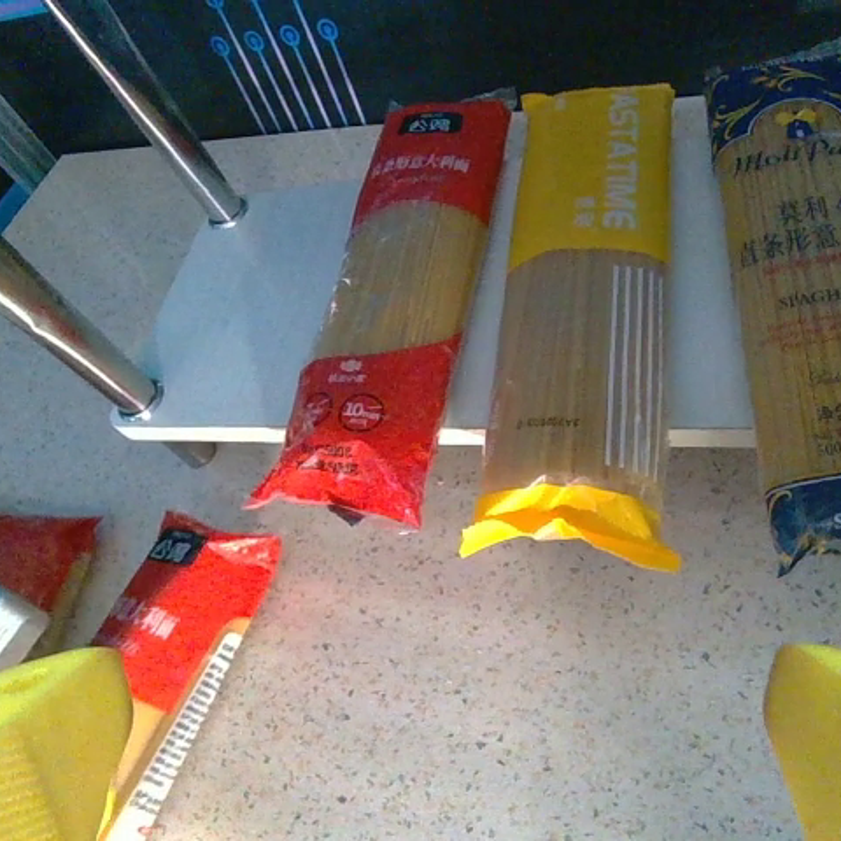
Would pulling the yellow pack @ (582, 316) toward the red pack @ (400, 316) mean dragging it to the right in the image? no
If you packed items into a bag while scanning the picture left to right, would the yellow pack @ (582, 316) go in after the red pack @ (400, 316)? yes
